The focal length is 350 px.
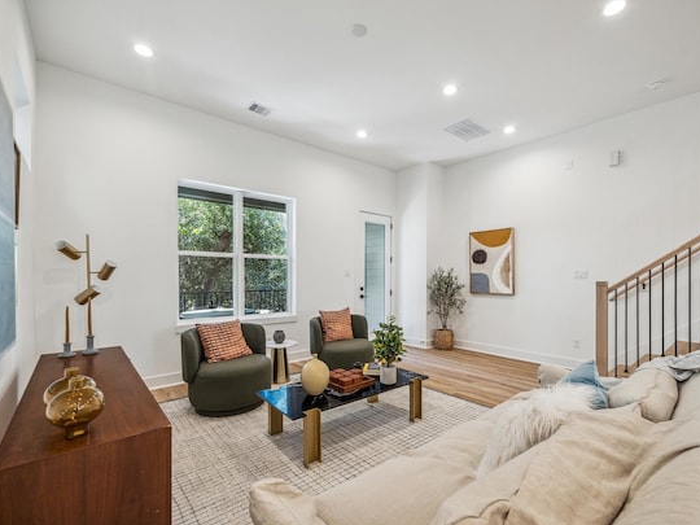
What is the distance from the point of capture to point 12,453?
3.79 feet

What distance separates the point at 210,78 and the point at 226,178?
3.90 ft

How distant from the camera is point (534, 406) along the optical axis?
1134mm

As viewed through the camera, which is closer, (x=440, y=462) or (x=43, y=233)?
(x=440, y=462)

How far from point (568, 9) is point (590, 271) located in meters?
3.08

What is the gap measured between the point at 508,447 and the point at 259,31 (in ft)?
10.6

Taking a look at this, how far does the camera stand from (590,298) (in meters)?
4.30

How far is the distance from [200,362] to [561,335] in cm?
440

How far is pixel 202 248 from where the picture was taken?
170 inches

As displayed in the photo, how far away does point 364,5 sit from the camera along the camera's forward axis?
8.22 ft

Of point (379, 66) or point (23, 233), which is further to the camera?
point (379, 66)

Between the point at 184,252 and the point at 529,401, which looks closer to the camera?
the point at 529,401

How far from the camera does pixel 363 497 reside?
1.13 meters

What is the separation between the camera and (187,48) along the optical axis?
10.0 feet

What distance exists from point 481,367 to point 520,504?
427cm

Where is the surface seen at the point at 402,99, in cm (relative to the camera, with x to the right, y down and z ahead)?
(59, -180, 382)

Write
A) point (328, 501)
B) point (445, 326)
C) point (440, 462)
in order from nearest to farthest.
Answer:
point (328, 501) → point (440, 462) → point (445, 326)

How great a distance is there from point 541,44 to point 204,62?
2956 mm

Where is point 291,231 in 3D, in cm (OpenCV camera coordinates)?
(-84, -45, 505)

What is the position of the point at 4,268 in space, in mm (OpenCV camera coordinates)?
(-1338, 26, 1409)

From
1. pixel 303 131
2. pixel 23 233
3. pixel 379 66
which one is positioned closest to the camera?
pixel 23 233

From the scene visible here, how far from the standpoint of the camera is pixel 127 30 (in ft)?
9.38

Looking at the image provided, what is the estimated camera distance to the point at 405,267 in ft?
20.3
